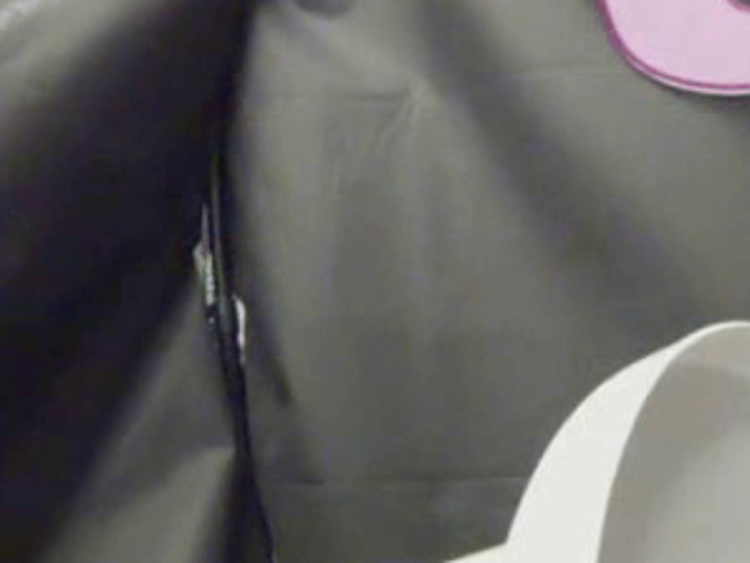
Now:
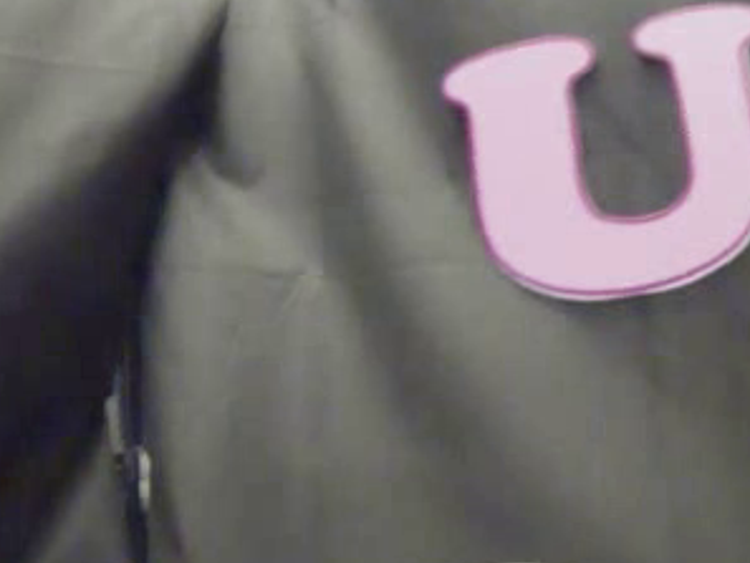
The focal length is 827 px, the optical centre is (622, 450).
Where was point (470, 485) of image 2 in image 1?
[620, 301]
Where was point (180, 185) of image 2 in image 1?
[261, 20]
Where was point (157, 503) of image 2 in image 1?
[257, 352]
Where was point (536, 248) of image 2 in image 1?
[675, 45]
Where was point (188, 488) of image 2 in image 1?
[292, 329]
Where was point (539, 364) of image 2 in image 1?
[688, 166]
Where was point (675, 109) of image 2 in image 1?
out of view
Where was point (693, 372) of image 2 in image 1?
out of view
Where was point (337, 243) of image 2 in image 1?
[447, 59]
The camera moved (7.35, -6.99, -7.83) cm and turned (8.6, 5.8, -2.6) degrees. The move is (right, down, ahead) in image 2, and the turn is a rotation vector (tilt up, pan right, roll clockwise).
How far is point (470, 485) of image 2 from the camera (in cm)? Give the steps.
Match in image 1: (620, 301)
Lens distortion: too large to triangulate
Depth ≈ 72.6 cm
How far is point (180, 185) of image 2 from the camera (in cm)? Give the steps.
Match in image 1: (261, 20)
Lens distortion: too large to triangulate
Depth ≈ 72.5 cm
